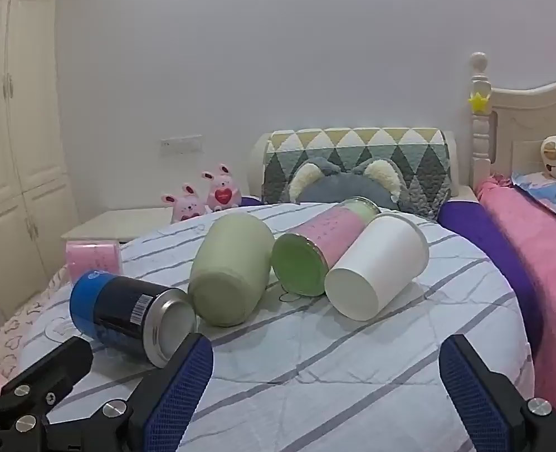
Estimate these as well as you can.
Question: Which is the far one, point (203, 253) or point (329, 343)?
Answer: point (203, 253)

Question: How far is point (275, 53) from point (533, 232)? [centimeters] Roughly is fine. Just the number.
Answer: 111

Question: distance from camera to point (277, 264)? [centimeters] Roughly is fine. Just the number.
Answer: 33

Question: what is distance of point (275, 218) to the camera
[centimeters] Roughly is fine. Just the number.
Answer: 56

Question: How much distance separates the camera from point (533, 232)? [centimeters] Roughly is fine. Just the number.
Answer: 71

